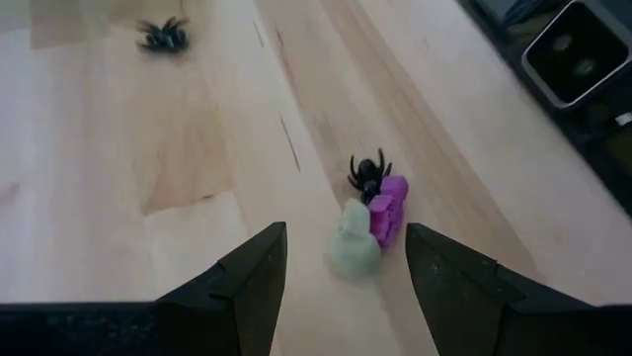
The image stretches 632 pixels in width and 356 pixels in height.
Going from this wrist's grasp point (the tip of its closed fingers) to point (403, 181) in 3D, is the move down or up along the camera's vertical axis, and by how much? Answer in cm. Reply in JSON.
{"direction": "up", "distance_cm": 1.9}

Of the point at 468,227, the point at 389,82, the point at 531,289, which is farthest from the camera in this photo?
the point at 389,82

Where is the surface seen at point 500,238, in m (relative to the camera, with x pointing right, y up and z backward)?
(0.089, -0.028, -0.156)

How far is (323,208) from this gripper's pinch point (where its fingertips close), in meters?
0.05

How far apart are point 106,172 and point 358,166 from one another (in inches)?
4.94

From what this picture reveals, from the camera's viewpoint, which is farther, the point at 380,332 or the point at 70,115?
the point at 70,115

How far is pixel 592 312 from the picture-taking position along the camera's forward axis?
4.2 centimetres

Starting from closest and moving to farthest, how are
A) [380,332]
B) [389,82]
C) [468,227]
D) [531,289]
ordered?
1. [531,289]
2. [380,332]
3. [468,227]
4. [389,82]

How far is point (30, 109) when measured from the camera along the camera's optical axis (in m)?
0.17

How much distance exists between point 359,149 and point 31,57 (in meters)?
0.19

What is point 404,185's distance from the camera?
0.500 ft

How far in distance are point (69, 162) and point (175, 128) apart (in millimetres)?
52

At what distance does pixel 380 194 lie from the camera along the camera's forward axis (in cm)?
15.2

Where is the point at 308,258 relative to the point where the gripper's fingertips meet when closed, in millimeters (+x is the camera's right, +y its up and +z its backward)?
(-15, -16, -36)

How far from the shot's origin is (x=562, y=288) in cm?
14.8

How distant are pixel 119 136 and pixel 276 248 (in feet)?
0.42

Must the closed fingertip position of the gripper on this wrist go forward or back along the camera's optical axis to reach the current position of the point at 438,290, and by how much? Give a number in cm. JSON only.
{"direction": "back", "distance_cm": 2.7}

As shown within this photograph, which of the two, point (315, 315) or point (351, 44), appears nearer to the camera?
point (315, 315)

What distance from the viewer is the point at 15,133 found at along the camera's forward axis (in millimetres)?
161

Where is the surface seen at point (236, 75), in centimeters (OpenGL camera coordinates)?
(-4.8, 6.2, -18.7)

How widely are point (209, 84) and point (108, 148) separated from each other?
63 millimetres

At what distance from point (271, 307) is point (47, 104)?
17.4 cm

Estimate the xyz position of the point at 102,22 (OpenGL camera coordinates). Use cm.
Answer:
(-13.5, 9.9, -19.7)

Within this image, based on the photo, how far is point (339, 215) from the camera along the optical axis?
155 millimetres

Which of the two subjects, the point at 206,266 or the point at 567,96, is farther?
the point at 567,96

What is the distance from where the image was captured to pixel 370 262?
0.14 m

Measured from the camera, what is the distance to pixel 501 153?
17.7 centimetres
